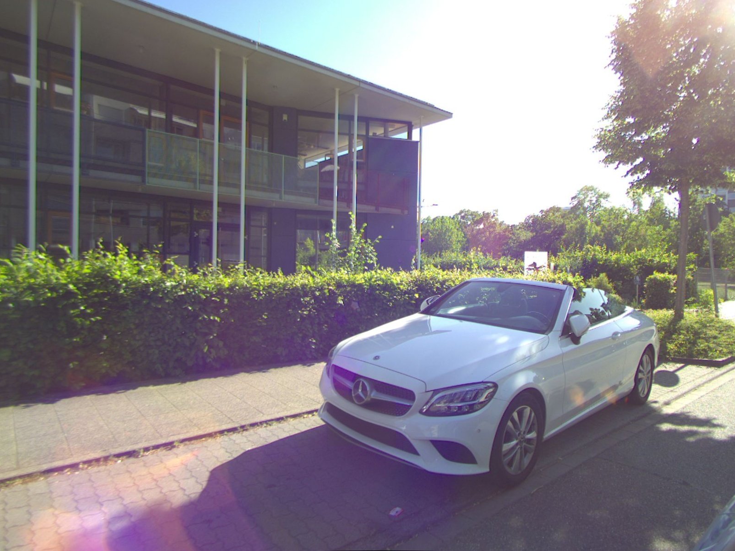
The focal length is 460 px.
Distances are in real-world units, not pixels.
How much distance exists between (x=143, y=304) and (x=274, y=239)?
36.6 feet

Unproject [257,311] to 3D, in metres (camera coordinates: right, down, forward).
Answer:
(-1.49, 0.46, 6.27)

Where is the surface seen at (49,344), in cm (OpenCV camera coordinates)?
(-331, 69, 487)

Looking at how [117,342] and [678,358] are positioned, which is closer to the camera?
[117,342]

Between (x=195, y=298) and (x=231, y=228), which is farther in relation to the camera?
(x=231, y=228)

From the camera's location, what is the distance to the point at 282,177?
14.1 m

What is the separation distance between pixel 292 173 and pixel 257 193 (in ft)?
10.3

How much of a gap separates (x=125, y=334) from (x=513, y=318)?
14.6 ft

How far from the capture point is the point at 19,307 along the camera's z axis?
4.71 metres

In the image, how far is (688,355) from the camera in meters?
7.38

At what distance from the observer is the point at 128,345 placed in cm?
530

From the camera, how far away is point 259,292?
635 cm

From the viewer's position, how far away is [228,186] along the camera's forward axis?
1310cm

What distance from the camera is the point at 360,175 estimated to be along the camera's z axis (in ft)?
52.3

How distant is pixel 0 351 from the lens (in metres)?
4.59

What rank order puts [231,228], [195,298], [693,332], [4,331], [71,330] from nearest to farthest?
1. [4,331]
2. [71,330]
3. [195,298]
4. [693,332]
5. [231,228]

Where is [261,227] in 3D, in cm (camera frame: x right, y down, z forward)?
(-391, -170, 1701)

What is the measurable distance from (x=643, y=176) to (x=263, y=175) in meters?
9.89

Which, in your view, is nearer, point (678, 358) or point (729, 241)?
point (678, 358)

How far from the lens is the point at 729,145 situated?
709 cm

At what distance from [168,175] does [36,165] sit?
9.15ft

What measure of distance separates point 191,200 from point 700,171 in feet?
43.8

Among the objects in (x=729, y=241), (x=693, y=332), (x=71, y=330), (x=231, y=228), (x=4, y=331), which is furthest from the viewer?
(x=729, y=241)
